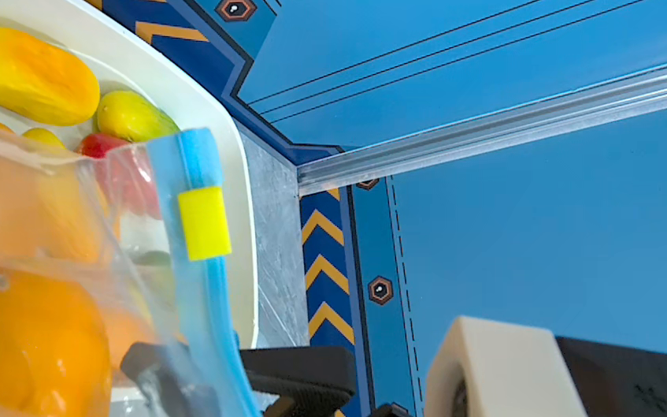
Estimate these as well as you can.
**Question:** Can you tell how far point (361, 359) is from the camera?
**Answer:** 93.6 centimetres.

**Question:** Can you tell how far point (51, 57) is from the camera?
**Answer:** 38.4 centimetres.

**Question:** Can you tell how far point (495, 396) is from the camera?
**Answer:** 10.3 centimetres.

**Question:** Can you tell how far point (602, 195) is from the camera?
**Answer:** 87.1 centimetres.

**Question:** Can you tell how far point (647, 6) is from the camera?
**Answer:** 71.0 centimetres.

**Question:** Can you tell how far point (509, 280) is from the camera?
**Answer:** 88.5 centimetres.

